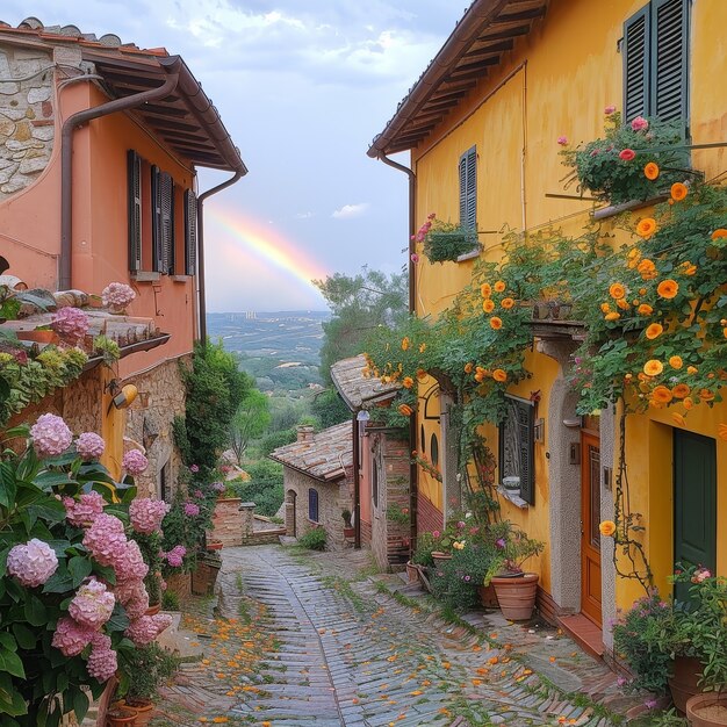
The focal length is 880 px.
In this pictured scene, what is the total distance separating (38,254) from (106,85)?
184 cm

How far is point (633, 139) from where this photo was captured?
18.8ft

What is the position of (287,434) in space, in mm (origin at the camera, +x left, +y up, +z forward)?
(4672, -4387, 54000)

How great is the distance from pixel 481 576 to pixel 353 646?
7.34 ft

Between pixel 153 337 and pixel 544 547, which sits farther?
pixel 544 547

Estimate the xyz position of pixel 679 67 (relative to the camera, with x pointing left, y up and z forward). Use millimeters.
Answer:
(-2139, 1997, 5941)

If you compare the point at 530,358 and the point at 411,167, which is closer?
the point at 530,358

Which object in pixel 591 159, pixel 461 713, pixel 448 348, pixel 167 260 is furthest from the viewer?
pixel 167 260

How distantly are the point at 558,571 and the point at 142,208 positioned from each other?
21.0 ft

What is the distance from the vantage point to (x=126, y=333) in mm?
6395

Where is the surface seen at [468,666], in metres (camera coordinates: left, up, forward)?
(-1.02, -2.93, 8.51)

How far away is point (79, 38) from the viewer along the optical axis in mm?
8320

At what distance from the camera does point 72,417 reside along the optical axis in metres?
5.78

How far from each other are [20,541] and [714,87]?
4779 millimetres

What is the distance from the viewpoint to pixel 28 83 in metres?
8.49

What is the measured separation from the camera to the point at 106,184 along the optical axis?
8.95 m

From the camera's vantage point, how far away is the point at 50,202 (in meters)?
8.46

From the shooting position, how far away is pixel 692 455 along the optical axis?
19.8ft

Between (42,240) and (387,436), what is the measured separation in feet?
30.2

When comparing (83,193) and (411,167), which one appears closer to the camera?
(83,193)

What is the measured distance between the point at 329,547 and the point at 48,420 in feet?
73.0

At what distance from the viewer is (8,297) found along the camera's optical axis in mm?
4277

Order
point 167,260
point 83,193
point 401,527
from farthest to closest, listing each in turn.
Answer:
point 401,527 → point 167,260 → point 83,193
